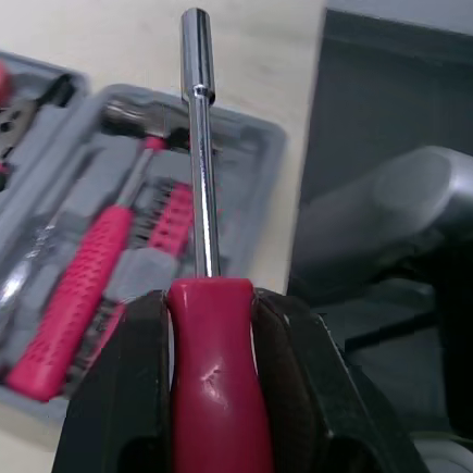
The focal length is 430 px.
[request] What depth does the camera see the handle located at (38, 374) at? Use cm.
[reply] Approximately 17.2 centimeters.
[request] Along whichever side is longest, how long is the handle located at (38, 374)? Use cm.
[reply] Approximately 10.1 centimeters.
